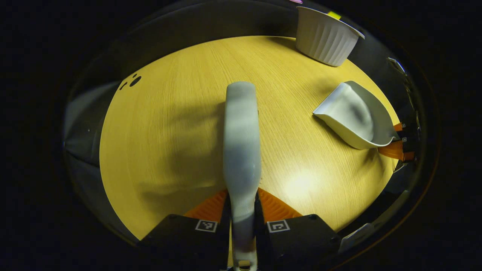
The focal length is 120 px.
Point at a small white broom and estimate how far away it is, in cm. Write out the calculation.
Position in the image: (241, 143)
Endpoints: (223, 176), (260, 176)
Apparent span = 260 - 223 = 37 px
Actual span ≈ 3.5 cm
Distance = focal length * actual span / apparent span = 120 * 3.5 / 37 = 11.4 cm
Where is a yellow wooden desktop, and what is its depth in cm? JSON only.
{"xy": [169, 143], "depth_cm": 16.1}
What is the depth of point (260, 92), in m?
0.177
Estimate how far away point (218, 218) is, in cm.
7.8
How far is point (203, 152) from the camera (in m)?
0.153
